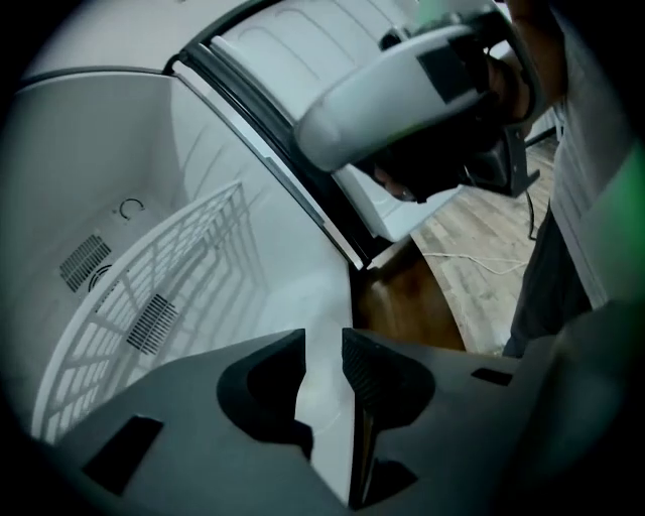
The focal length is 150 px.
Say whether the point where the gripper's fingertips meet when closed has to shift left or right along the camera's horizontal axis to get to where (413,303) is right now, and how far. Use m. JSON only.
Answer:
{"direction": "right", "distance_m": 0.143}

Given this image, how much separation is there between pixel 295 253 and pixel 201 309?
206 millimetres

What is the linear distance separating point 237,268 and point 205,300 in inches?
3.84

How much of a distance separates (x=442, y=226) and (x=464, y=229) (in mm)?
227

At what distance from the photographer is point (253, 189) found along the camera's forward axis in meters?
0.205

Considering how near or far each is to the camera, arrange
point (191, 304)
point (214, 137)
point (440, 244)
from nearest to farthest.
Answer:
point (214, 137) → point (191, 304) → point (440, 244)

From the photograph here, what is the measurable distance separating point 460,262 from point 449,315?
4.106ft

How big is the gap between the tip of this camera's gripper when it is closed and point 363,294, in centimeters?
21.2

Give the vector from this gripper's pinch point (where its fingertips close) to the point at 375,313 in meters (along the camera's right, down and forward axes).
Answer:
(0.087, 0.050, 0.152)

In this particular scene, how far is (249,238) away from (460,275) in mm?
1392

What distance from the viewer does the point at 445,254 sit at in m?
1.143

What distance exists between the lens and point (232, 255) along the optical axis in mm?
289

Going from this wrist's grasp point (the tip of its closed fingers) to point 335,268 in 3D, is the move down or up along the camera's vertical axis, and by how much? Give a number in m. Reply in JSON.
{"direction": "up", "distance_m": 0.031}

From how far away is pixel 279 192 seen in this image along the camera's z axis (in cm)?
21.1

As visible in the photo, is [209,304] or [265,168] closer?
[265,168]

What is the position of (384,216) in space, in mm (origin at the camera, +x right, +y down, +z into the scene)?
(109, -74, 258)

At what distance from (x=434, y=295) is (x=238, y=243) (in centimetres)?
35.9

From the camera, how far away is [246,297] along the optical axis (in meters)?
0.314

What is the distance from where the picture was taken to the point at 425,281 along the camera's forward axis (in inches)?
9.36

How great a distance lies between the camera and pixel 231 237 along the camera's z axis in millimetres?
260

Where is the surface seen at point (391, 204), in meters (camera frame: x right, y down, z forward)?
(0.120, -0.094, 0.249)

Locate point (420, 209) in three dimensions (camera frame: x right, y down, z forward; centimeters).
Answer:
(16.2, -8.0, 22.3)

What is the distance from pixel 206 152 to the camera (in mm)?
164

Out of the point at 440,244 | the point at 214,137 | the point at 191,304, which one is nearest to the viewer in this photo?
the point at 214,137

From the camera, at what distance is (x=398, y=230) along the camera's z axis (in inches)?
8.82

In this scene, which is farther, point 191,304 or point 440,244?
point 440,244
